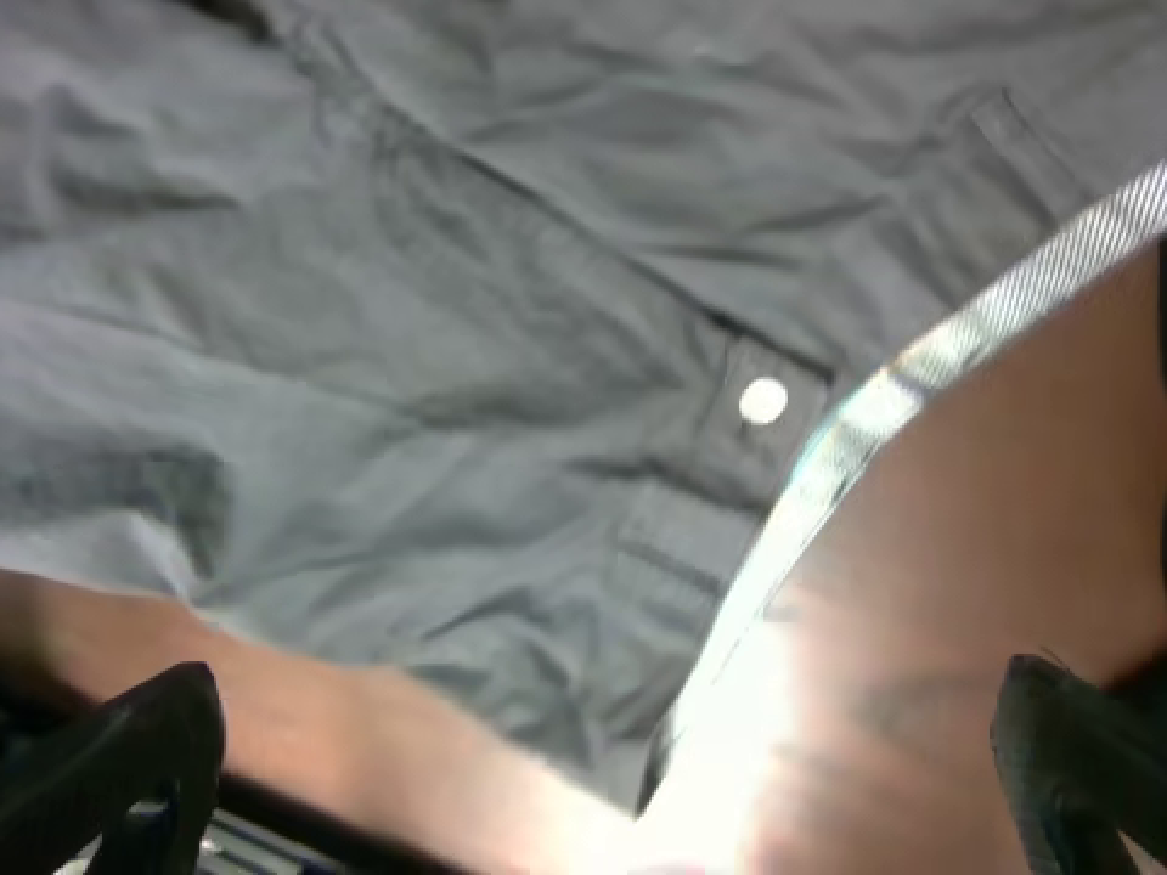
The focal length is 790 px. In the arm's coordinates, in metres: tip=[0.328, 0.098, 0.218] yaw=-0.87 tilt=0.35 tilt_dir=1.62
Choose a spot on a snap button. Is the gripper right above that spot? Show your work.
Snap button: pixel (764, 399)
Going straight down, the gripper lands at: (765, 402)
Gap right in the image ≈ 0.000 m
Gap up in the image ≈ 0.001 m
Image right, in the arm's axes = (cos(yaw), sin(yaw)) = (cos(-0.87), sin(-0.87)) = (0.645, -0.764)
Image up, in the arm's axes = (-sin(yaw), cos(yaw)) = (0.764, 0.645)
Move = gap right × image right + gap up × image up = 0.000 × (0.645, -0.764) + 0.001 × (0.764, 0.645) = (0.001, 0.001) m
Target = tip + move = (0.328, 0.098) + (0.001, 0.001) = (0.329, 0.099) m
Length of the move = √(0.001² + 0.001²) = 0.001 m
Lined up (within 0.02 m)? 0.001 < 0.02, so yes
